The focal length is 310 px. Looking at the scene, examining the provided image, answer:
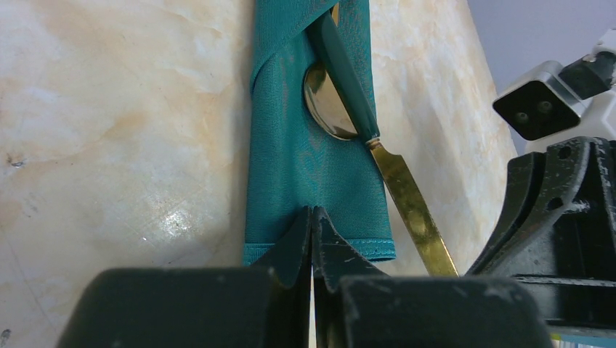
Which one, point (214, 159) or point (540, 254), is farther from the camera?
point (540, 254)

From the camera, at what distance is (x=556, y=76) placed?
0.637ft

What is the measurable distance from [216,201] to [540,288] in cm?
16.3

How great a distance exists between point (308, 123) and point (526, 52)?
15.93 inches

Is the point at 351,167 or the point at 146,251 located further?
the point at 351,167

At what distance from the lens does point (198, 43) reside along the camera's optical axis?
0.131 m

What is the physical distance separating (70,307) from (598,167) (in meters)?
0.236

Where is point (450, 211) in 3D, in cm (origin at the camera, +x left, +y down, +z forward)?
(-11.7, 3.2, 26.7)

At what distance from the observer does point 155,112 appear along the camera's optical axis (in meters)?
0.116

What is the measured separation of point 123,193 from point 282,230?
0.197 feet

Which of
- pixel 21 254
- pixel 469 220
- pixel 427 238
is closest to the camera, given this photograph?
pixel 21 254

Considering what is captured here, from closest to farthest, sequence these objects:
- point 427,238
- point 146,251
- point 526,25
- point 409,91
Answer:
point 146,251
point 427,238
point 409,91
point 526,25

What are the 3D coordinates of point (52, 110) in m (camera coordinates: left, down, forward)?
(0.080, -0.020, 0.096)

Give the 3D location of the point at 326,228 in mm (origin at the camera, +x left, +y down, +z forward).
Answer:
(-5, 20, 115)

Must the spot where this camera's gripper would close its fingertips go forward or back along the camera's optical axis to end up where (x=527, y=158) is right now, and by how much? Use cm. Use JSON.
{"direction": "forward", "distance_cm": 5.0}

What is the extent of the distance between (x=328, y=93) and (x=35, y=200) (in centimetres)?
12.5

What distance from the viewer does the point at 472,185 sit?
12.12 inches

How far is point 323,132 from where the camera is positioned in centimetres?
16.0

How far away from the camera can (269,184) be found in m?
0.131

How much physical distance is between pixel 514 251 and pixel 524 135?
0.109 m

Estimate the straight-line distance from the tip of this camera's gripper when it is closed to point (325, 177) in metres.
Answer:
0.019

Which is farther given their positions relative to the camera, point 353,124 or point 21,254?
point 353,124

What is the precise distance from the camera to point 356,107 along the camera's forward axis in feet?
0.536

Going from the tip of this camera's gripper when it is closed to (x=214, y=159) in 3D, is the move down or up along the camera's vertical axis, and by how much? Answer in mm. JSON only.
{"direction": "up", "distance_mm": 25}

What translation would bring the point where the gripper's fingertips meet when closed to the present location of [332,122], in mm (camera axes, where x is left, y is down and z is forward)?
(-10, -46, 11)

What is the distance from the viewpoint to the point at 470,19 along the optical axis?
0.373 m

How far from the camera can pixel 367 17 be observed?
0.190 m
